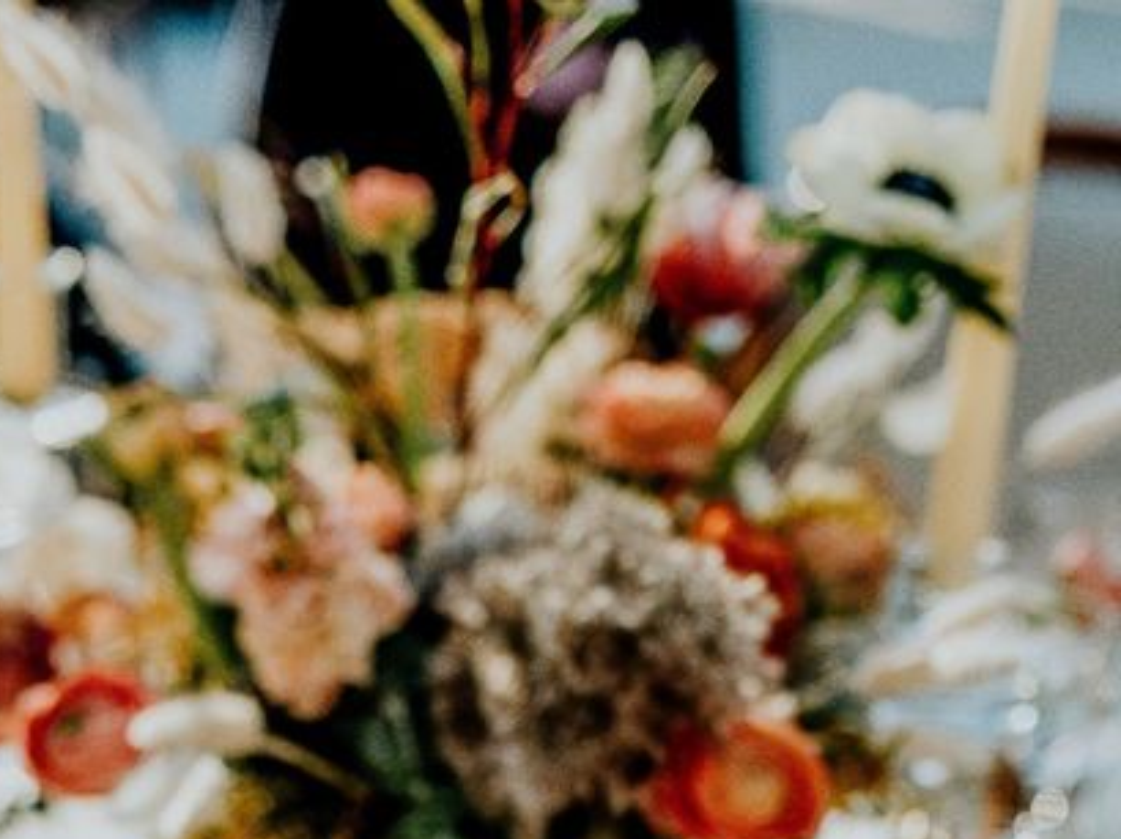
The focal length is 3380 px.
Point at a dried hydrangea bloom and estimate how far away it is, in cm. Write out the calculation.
Location: (587, 659)
Edges: (456, 771), (713, 552)
Apparent size = sqrt((713 - 456)^2 + (771 - 552)^2) = 338 px
Real size: about 14.5 cm
Depth = focal length * real size / apparent size = 3380 * 14.5 / 338 = 145.0 cm
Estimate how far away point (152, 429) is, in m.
1.58
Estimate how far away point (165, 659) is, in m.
1.60
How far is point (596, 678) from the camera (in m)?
1.44
